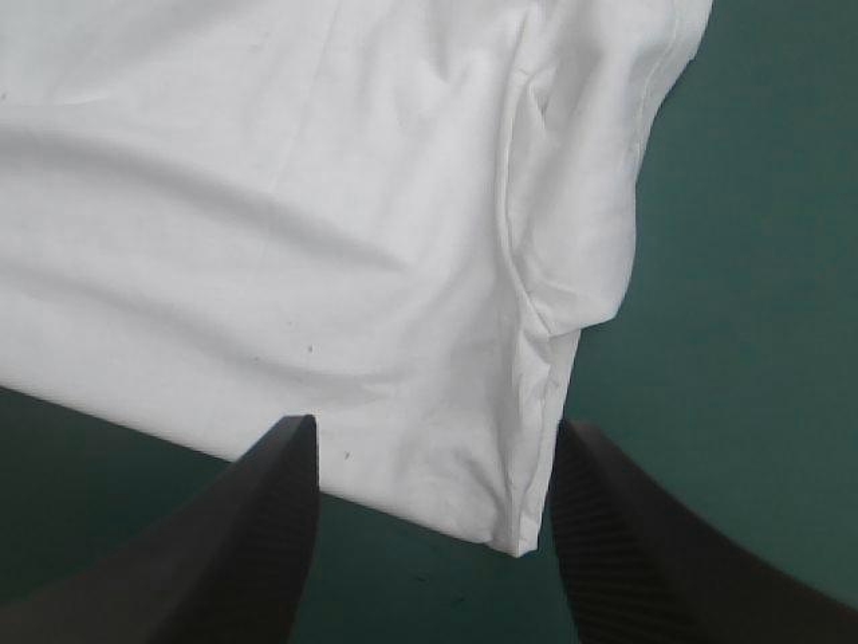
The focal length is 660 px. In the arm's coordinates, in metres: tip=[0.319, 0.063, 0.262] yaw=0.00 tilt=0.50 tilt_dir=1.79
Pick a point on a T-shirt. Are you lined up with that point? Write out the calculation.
T-shirt: at (350, 213)
Where the gripper would land: (475, 414)
Error right in the picture: about -0.060 m
Error up in the picture: about 0.092 m
Picture right, in the arm's axes = (cos(yaw), sin(yaw)) = (cos(0.00), sin(0.00)) = (1.000, 0.000)
Picture up, in the arm's axes = (-sin(yaw), cos(yaw)) = (0.000, 1.000)
Move = error right * picture right + error up * picture up = -0.060 * (1.000, 0.000) + 0.092 * (0.000, 1.000) = (-0.060, 0.092) m
New position = tip + move = (0.319, 0.063) + (-0.060, 0.092) = (0.259, 0.155) m
Length of the move = sqrt((-0.060)^2 + 0.092^2) = 0.110 m
Lined up (within 0.02 m)? 0.110 >= 0.02, so no
